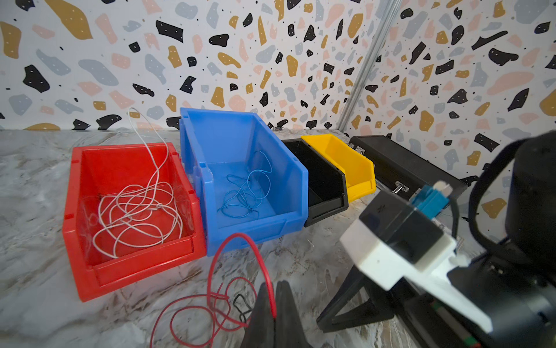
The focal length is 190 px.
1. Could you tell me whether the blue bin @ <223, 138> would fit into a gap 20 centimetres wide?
Yes.
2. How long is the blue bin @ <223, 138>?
~24.2 centimetres.
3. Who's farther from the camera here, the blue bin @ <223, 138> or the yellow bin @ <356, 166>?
The yellow bin.
